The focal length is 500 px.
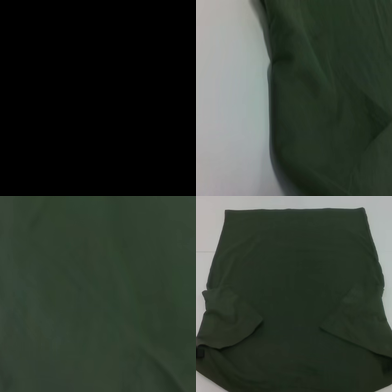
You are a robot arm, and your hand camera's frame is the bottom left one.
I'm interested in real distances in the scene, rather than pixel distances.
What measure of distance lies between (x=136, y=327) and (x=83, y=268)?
45mm

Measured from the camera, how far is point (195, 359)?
8.38 inches

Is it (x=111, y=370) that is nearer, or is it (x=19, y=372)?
(x=111, y=370)

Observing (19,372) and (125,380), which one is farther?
(19,372)

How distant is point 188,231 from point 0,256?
12.8 centimetres

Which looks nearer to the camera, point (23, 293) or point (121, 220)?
point (121, 220)

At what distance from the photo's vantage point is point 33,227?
28.3cm

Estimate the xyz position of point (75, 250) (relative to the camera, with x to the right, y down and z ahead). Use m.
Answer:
(-0.012, -0.023, 0.260)

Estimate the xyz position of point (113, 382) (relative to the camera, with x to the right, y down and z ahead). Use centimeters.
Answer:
(0.8, 4.2, 24.0)

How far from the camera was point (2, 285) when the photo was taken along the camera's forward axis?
0.977 feet

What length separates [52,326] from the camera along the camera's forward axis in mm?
269

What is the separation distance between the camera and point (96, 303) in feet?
0.82

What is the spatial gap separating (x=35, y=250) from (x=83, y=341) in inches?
2.43

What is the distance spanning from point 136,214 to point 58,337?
0.08 meters

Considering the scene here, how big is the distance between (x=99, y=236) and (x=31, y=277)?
0.173 feet

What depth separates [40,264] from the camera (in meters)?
0.28

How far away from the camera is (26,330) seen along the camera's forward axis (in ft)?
0.93

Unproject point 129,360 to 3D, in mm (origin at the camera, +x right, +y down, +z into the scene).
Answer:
(15, 31, 234)

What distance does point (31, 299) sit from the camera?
0.28m

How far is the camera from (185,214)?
218mm

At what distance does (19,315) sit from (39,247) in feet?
0.13
